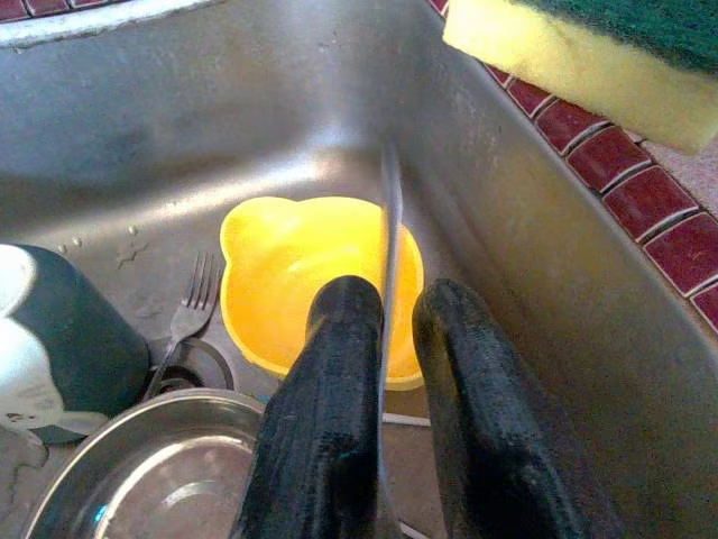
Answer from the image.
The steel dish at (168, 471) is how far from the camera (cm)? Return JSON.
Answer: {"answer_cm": 23.8}
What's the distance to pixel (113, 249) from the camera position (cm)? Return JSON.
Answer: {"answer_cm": 31.2}
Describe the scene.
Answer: The camera looks down into a metal sink edged with dark red tiles, with a few dishes and a fork inside. Two black gripper fingers reach in from the bottom, with a thin greyish strip visible between them. A scrubbing sponge rests at the upper right.
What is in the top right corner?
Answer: A yellow and green sponge
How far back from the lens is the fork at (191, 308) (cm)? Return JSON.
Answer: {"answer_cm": 29.3}
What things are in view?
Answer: A metal sink holds a yellow bowl, a fork, a round metal dish and a dark green and white cup, with a sponge on the tiled edge and black gripper fingers in front.
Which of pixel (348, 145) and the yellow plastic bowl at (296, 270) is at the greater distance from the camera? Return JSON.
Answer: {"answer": "pixel (348, 145)"}
